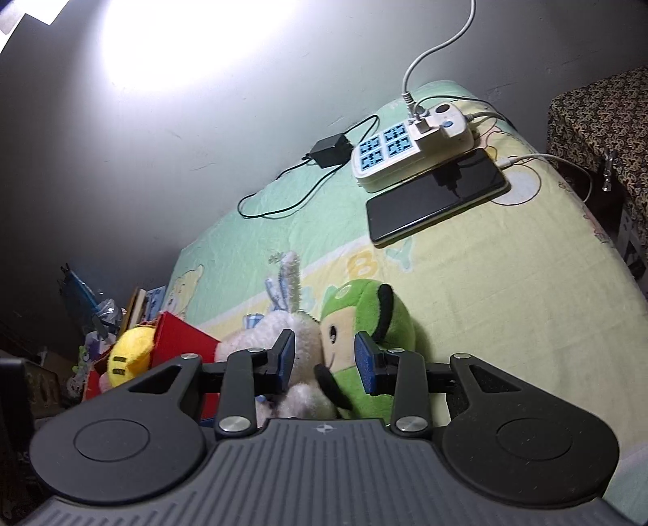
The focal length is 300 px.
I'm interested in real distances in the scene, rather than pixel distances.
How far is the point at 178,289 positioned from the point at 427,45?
72.1 centimetres

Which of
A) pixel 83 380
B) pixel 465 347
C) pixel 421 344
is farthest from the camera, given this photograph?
pixel 83 380

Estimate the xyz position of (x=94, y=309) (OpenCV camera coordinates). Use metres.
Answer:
(-0.801, 0.162, 0.814)

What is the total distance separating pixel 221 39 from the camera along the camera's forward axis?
1.320 feet

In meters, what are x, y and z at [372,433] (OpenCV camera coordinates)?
(0.009, 0.035, 0.054)

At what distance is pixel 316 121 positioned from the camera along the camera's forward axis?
0.541 metres

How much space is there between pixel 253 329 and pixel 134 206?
2.080ft

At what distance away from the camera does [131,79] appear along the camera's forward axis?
425 mm

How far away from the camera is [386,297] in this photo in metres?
0.194

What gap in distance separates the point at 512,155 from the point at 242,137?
485mm

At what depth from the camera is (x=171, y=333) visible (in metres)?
0.279

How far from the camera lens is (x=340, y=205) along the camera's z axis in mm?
425

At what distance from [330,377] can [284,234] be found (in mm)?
327

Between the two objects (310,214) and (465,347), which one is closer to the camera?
(465,347)

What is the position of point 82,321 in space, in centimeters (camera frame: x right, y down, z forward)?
(-93.1, 22.6, 85.8)

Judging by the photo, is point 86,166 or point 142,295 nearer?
point 86,166

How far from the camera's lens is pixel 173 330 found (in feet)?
0.928

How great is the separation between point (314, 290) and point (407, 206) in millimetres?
147

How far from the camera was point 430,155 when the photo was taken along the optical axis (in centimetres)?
33.7

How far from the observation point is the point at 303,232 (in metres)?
0.444

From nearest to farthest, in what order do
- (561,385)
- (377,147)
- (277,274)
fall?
(561,385)
(377,147)
(277,274)

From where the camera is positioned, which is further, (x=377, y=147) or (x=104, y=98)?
(x=104, y=98)

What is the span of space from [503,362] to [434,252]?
13.1cm
